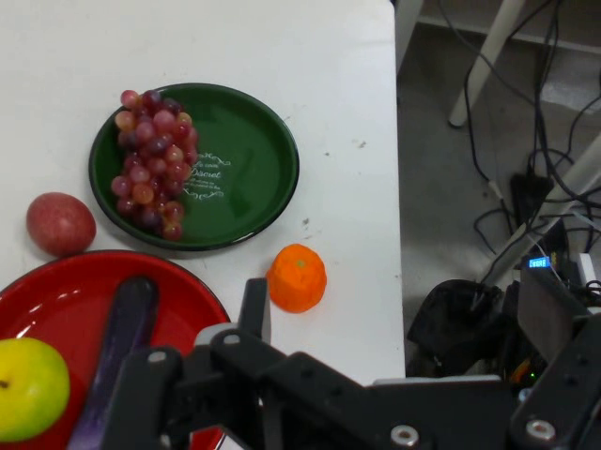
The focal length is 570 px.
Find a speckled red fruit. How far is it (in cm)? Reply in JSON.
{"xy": [61, 225], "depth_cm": 52.6}
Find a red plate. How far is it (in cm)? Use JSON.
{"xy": [57, 305], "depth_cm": 53.7}
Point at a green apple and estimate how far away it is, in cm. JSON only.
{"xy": [34, 372], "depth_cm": 45.1}
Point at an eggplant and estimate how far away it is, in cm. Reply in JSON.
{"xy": [132, 316], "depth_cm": 50.7}
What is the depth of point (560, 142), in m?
1.504
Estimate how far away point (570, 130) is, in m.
1.527
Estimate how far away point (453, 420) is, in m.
0.106
